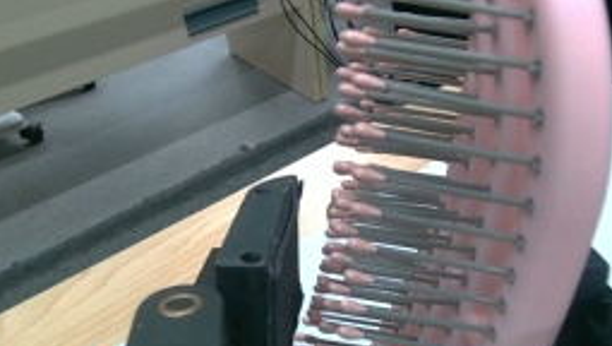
Guess how far the spot at pixel [102, 30] is from the lens. Tell me briefly.

It's about 1.24 m away.

From the camera, how far is the spot at pixel [147, 205]? Tell me briefly.

Looks like 1.39 m.

Is the spot at pixel [231, 279] or is the spot at pixel [310, 164] the farther one from the camera? Tell me briefly.

Farther: the spot at pixel [310, 164]

Next, the distance between the spot at pixel [13, 287] and the spot at pixel [102, 30]. Tell me briefly.

I get 0.63 m.

Please report the distance between the lens and the spot at pixel [73, 313]. Tell me briefly.

I'd say 0.34 m.

Which is nearer to us in this shot, the spot at pixel [181, 109] or the spot at pixel [13, 287]? Tell me briefly.

Should be the spot at pixel [13, 287].

